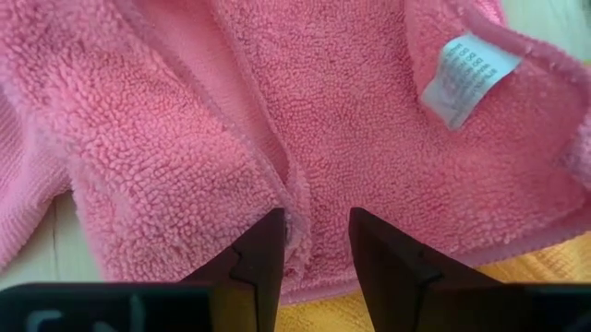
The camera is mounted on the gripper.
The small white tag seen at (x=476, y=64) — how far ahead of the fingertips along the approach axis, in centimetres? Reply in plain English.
In the pointing direction, the distance still to close between the jaws and the small white tag seen at (x=476, y=64) is 0.7 centimetres.

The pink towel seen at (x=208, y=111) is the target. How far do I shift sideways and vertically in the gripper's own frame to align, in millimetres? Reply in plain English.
The sideways and vertical offset from the gripper's axis to the pink towel seen at (x=208, y=111) is 42 millimetres left and 36 millimetres up.

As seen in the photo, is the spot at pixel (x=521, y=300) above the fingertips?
Nope.

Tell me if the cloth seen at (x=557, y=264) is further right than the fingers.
yep

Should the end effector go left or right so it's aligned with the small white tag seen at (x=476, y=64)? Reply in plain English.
Aligning the TCP with the small white tag seen at (x=476, y=64) requires a shift to the right.

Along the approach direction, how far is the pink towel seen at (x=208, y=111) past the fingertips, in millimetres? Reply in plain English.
Along the tool axis, the pink towel seen at (x=208, y=111) sits beyond the tool tip by 15 millimetres.

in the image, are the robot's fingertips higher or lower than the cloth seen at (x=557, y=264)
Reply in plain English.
In the image, the robot's fingertips appear higher than the cloth seen at (x=557, y=264).

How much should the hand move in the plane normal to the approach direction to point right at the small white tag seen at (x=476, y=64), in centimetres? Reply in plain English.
The in-plane displacement from the gripper axis to the small white tag seen at (x=476, y=64) amounts to 5.0 centimetres right and 5.3 centimetres up.

